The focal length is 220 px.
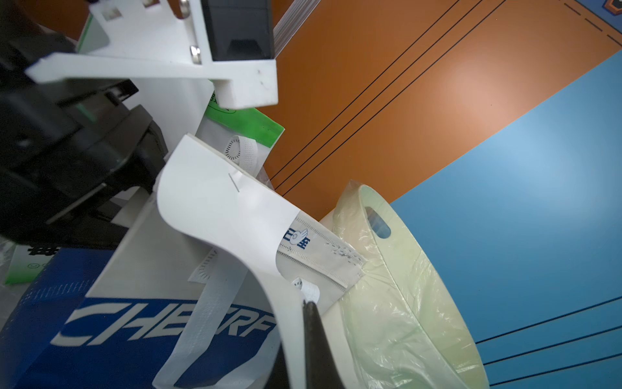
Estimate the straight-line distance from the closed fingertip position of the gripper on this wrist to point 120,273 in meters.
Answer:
0.10

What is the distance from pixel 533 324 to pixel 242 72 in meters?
0.65

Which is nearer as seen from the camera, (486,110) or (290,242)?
(290,242)

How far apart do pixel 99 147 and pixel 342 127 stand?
23.98 inches

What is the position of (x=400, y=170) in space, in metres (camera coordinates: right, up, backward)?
(0.244, 0.047, -0.553)

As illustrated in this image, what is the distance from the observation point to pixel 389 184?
56.6cm

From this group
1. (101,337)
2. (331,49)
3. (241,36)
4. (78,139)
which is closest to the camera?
(78,139)

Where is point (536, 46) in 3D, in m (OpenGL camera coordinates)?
(0.458, 0.263, -0.428)

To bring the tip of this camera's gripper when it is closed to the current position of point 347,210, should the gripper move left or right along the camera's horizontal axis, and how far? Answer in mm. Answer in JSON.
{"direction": "right", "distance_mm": 52}

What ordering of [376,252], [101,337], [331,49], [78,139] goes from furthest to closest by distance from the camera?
[331,49]
[376,252]
[101,337]
[78,139]

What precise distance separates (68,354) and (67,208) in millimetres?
80

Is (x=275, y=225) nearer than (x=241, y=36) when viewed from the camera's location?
No

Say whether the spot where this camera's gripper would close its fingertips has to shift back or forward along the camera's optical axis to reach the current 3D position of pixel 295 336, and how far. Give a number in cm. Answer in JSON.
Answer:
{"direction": "back", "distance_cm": 2.2}

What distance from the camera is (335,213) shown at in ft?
0.93

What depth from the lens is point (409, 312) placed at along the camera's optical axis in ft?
0.64

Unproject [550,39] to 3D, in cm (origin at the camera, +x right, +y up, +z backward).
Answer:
(47.4, 26.8, -41.7)

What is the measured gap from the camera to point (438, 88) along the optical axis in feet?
1.68

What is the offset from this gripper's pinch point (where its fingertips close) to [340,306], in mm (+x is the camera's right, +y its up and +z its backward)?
(35, -57, -120)

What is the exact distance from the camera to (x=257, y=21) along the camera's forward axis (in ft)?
0.33

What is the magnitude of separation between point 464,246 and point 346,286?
1.369 feet

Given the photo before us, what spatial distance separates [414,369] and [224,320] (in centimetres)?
17.4

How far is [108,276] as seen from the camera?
0.356 ft

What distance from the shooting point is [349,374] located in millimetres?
217

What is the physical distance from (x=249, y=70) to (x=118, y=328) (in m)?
0.15

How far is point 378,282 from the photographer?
0.21 meters

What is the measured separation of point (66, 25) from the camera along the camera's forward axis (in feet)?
1.54

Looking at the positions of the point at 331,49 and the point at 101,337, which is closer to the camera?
the point at 101,337
